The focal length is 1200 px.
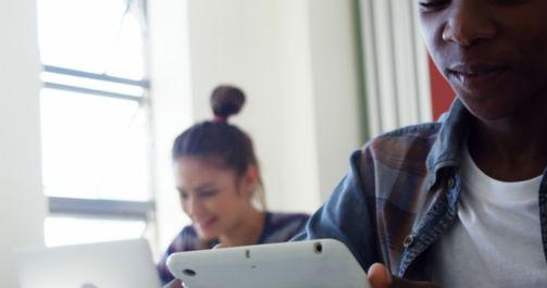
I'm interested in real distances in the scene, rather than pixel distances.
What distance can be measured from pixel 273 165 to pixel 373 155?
14.5ft

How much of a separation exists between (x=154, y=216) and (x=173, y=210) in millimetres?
136

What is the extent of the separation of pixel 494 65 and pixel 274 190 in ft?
15.3

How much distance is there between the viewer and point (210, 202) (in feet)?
11.4

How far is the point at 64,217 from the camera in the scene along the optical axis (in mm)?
5049

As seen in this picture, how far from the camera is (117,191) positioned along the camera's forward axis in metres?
5.33

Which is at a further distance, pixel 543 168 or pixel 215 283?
pixel 543 168

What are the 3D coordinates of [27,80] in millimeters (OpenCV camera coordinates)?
(-937, -241, 4643)

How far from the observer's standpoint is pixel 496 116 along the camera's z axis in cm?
125

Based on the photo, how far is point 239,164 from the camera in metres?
3.55

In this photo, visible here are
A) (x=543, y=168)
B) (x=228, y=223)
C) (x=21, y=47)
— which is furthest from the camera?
(x=21, y=47)

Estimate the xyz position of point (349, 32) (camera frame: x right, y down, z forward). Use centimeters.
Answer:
(39, -58, 617)

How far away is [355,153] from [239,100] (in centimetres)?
235

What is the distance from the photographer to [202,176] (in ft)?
11.5

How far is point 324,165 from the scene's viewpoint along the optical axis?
5.88 m

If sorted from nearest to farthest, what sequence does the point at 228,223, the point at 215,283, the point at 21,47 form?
the point at 215,283 < the point at 228,223 < the point at 21,47

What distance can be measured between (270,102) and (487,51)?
4.69 meters

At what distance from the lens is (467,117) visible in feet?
4.50

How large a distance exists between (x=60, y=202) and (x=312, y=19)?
166cm

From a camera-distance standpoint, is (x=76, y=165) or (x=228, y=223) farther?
(x=76, y=165)

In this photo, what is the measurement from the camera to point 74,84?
16.9 ft

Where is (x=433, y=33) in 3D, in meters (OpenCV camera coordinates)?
(0.16, -0.11, 1.23)
